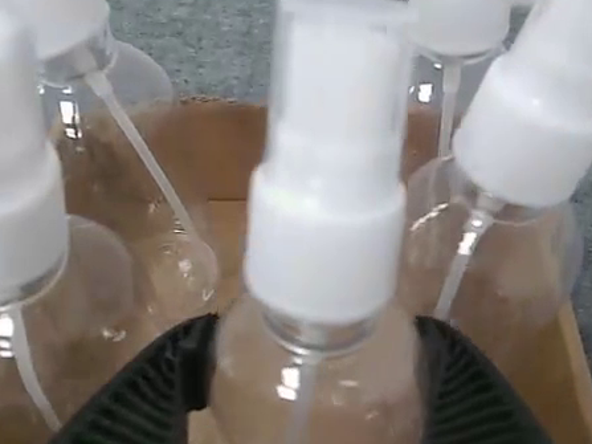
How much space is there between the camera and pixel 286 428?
0.112 m

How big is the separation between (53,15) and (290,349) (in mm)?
110

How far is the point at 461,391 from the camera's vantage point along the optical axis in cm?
10.7

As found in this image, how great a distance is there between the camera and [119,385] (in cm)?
10.8

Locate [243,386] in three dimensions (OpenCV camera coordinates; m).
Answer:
(-0.010, 0.031, 0.112)

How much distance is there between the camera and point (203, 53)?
354mm

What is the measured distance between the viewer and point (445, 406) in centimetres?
10.2

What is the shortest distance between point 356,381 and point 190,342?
0.034 m

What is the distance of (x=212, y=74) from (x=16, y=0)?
0.640ft

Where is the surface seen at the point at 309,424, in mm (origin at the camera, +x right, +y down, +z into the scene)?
(2, 38, 112)

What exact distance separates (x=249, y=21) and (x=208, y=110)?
140mm

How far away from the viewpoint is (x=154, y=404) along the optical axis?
105mm

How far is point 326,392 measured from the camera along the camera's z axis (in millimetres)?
111

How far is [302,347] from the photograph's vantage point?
0.109 m

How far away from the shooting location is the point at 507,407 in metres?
0.101

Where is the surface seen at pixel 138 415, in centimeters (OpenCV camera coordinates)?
(-2.6, 3.2, 10.2)
